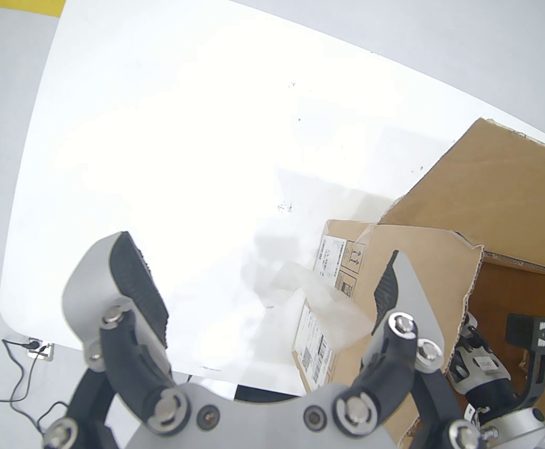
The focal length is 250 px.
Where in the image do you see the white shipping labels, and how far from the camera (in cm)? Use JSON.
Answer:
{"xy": [332, 260], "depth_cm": 34.8}

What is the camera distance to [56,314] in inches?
14.44

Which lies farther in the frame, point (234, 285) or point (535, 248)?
point (234, 285)

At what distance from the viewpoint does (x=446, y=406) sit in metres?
0.07

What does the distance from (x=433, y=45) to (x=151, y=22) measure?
1230mm

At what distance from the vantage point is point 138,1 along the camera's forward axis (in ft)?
1.20

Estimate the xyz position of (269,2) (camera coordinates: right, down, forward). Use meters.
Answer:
(-0.013, -0.862, 0.981)

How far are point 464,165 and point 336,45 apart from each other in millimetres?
323

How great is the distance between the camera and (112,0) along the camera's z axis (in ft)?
1.18

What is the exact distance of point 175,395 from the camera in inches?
2.33

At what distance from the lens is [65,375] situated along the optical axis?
92.2 centimetres

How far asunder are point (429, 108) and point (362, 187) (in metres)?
0.18

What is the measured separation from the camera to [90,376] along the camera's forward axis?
2.86 inches

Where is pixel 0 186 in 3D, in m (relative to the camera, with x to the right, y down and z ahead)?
(-1.048, -0.152, 0.874)

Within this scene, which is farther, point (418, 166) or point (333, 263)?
point (418, 166)

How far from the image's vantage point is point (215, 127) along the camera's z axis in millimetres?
388

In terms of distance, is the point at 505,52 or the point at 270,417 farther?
the point at 505,52

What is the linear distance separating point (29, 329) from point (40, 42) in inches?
44.63
